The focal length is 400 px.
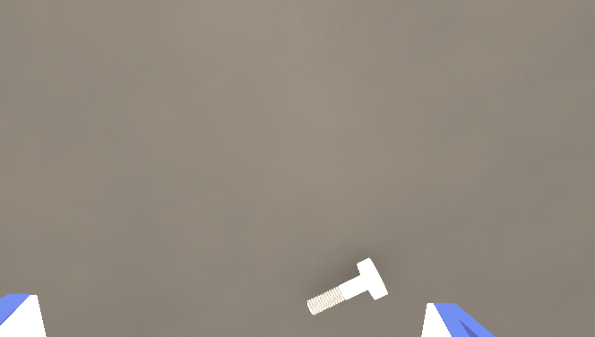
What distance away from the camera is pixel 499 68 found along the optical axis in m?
0.131

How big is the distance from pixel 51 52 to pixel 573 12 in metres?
0.161

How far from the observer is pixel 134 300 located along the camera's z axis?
0.153 meters

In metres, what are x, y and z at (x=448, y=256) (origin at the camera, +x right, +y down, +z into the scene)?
(0.058, 0.034, 0.154)

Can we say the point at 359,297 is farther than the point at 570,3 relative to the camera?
Yes

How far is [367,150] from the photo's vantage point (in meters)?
0.138

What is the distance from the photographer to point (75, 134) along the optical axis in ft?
0.427

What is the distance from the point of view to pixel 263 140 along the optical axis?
5.29 inches

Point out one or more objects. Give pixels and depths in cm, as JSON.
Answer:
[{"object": "bolt", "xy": [351, 289], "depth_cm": 14.5}]

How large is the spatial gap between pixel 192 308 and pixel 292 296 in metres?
0.041

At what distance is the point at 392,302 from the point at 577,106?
0.096m

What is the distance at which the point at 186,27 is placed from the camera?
121mm

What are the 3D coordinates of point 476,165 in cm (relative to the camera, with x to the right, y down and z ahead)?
(6.3, -0.1, 14.2)

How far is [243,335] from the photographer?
0.162 meters

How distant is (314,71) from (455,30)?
0.045 meters

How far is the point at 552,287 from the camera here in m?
0.162
